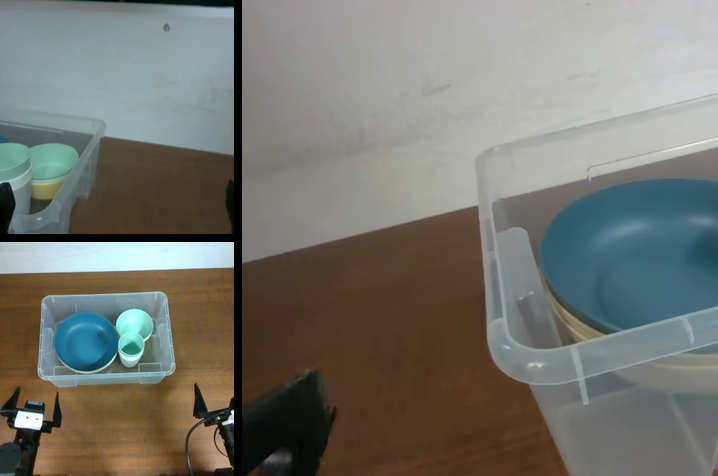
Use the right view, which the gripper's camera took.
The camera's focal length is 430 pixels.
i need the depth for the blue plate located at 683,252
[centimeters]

34.9 cm

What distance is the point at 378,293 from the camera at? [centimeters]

49.0 cm

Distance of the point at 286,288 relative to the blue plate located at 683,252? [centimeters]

46.3 cm

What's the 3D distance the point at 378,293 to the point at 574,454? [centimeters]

31.8 cm

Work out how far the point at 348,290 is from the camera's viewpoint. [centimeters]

51.5 cm

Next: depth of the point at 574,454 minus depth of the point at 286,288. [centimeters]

-34.1 cm

